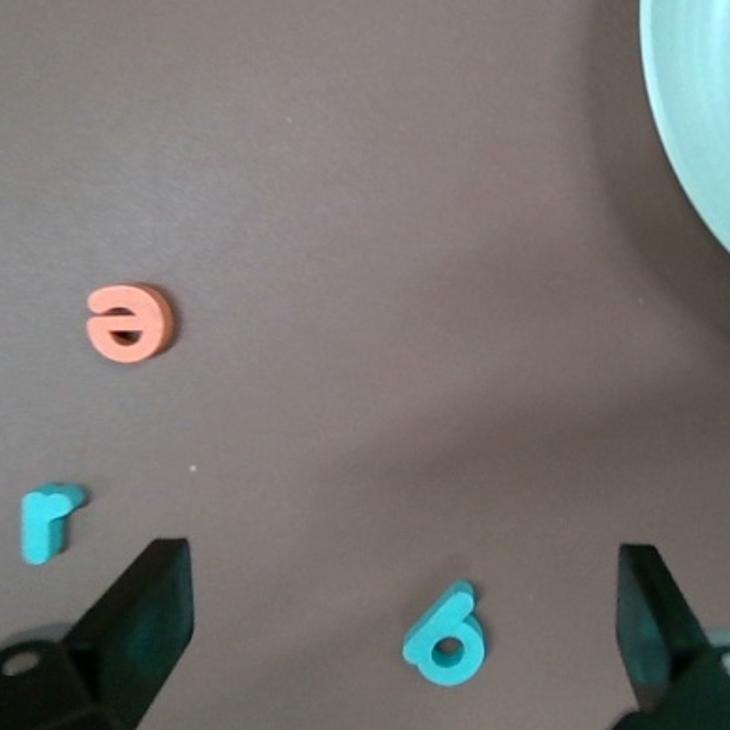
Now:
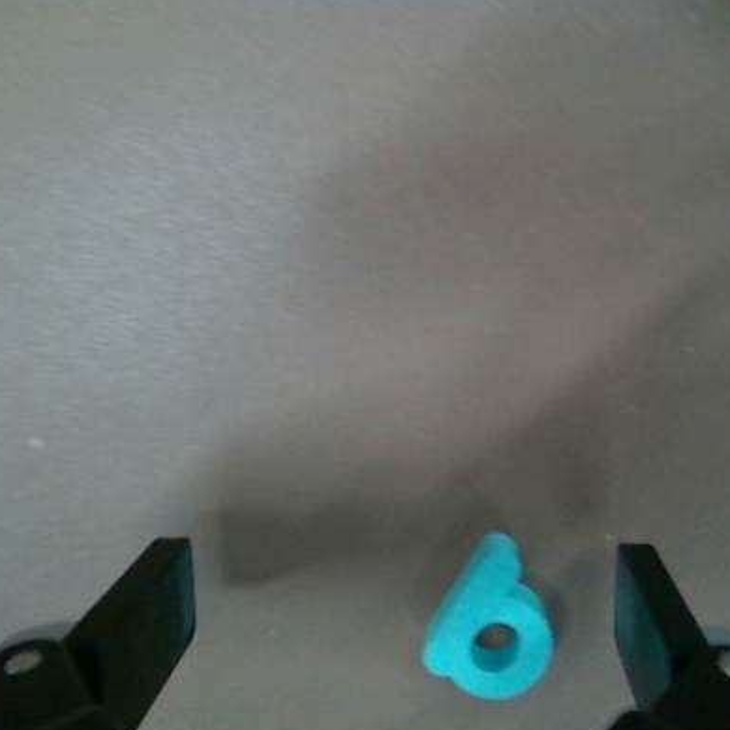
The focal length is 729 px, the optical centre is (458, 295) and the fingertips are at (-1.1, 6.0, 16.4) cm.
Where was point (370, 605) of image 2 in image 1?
[374, 611]
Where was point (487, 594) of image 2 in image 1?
[449, 618]
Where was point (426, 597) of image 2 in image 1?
[410, 614]
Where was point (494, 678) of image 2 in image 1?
[444, 671]
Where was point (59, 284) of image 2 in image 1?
[234, 371]
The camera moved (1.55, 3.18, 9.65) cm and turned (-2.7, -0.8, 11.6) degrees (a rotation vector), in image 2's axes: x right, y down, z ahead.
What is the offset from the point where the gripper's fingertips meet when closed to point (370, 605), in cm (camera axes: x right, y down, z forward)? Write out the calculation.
Match in image 1: (374, 611)
Lens distortion: small
Corrected for the turn = (374, 611) rotated by (2.7, 0.8, -11.6) degrees = (446, 580)
Shift in x = 446 − 370 = 76 px
Pixels from centre = 446 − 458 = -12 px
Depth = (focal length × move right − pixels from centre × move ahead) / shift = (729 × 1.55 − (-12) × 9.65) / 76 = (1129.95 − (-115.8)) / 76 = 1245.75 / 76 = 16.4 cm
Right of the camera = (x − centre x) × depth / focal length = (370 − 458) × 16.4 / 729 = -2.0 cm
Down from the camera = (y − centre y) × depth / focal length = (605 − 295) × 16.4 / 729 = 7.0 cm
From the fingertips = (right, down, depth) − fingertips = (-2.0, 7.0, 16.4) − (-1.1, 6.0, 16.4) = (-0.9, 1.0, 0.0) cm
Would the fingertips close on that exact spot? maybe
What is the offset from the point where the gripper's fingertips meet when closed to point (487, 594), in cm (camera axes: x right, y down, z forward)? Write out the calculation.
Match in image 1: (449, 618)
Lens distortion: small
Corrected for the turn = (449, 618) rotated by (2.7, 0.8, -11.6) degrees = (520, 572)
Shift in x = 520 − 487 = 33 px
Pixels from centre = 520 − 458 = 62 px
Depth = (focal length × move right − pixels from centre × move ahead) / shift = (729 × 1.55 − 62 × 9.65) / 33 = (1129.95 − 598.3) / 33 = 531.65 / 33 = 16.1 cm
Right of the camera = (x − centre x) × depth / focal length = (487 − 458) × 16.1 / 729 = 0.6 cm
Down from the camera = (y − centre y) × depth / focal length = (594 − 295) × 16.1 / 729 = 6.6 cm
From the fingertips = (right, down, depth) − fingertips = (0.6, 6.6, 16.1) − (-1.1, 6.0, 16.4) = (1.7, 0.6, -0.3) cm
Would the fingertips close on that exact spot? yes
